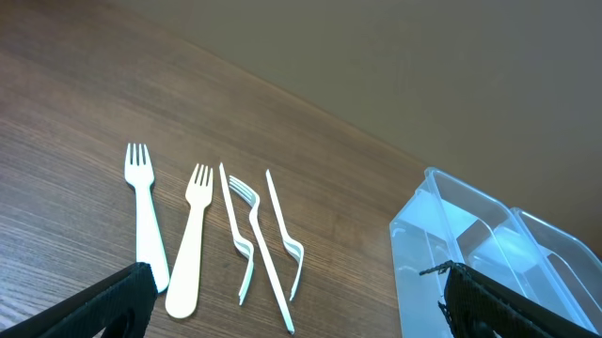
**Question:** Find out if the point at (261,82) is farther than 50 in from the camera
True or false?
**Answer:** false

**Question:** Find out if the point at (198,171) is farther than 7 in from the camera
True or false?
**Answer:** true

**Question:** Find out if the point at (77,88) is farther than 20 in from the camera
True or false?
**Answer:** false

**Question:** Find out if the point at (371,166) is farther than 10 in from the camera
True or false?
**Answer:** true

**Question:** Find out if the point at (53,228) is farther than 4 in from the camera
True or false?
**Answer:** true

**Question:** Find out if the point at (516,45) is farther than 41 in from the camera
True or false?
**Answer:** false

